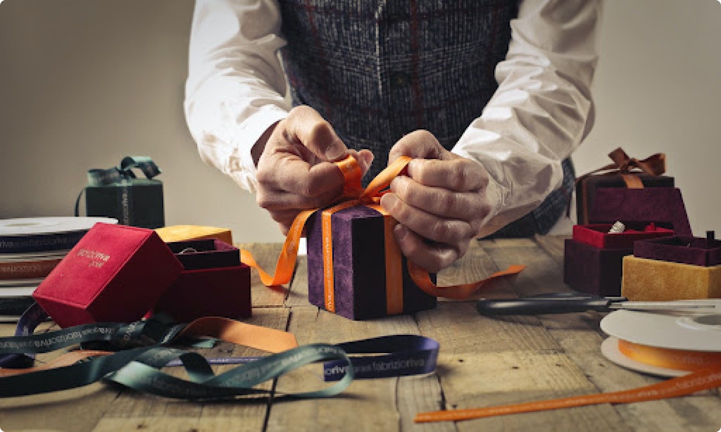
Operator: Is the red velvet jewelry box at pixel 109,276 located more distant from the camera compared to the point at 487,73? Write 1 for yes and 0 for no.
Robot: 0
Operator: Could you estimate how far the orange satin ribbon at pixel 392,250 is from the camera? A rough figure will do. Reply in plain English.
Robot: The photo places the orange satin ribbon at pixel 392,250 at a depth of 1.1 meters.
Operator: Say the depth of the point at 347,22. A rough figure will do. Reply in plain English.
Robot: The z-distance from the camera to the point at 347,22 is 1.5 meters.
